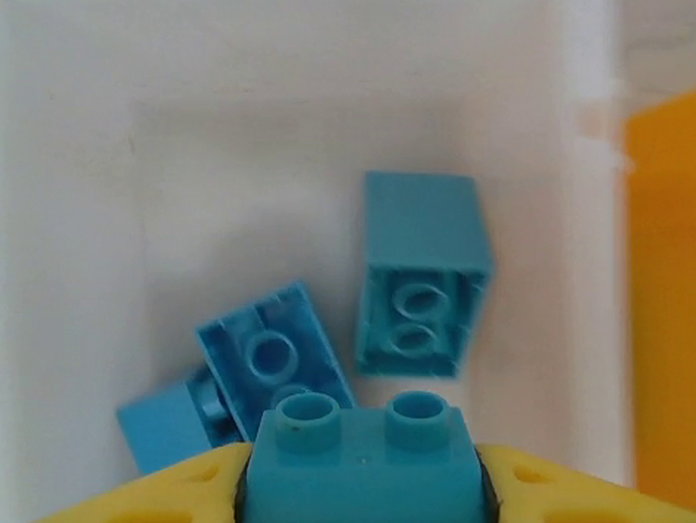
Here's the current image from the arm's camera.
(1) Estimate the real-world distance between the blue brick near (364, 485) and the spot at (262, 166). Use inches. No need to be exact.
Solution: 5 inches or so.
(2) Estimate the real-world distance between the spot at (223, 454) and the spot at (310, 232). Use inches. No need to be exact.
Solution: 4 inches or so.
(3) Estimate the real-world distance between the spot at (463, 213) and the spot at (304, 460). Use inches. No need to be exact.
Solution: 4 inches or so.
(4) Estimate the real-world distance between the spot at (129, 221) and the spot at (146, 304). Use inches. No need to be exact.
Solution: 1 inch or so.
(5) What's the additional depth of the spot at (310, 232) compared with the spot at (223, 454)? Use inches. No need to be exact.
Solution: 4 inches.
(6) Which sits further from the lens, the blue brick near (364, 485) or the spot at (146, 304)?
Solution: That's the spot at (146, 304).
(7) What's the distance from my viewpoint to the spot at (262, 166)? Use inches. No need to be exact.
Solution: Somewhere near 7 inches.
